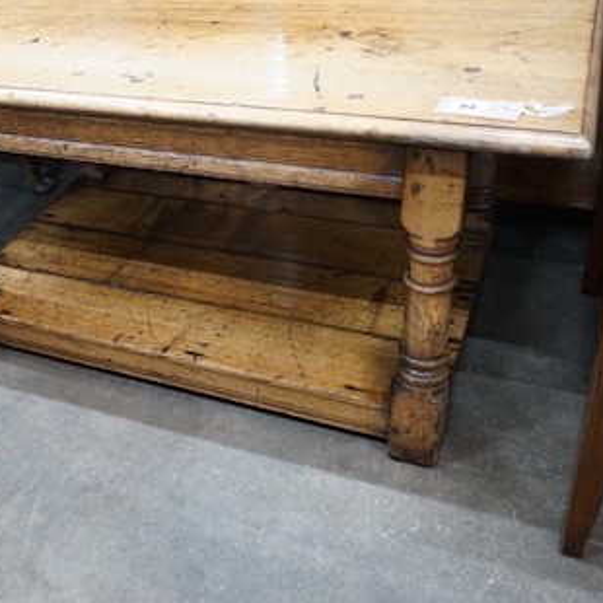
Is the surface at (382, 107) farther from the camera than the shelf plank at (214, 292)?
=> No.
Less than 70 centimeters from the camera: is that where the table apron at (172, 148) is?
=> No.
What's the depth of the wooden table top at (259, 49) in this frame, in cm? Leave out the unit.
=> 153.1
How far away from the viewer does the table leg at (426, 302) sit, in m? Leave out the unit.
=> 1.477
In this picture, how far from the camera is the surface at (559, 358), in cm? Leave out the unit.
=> 178.1
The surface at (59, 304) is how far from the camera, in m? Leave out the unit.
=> 1.876
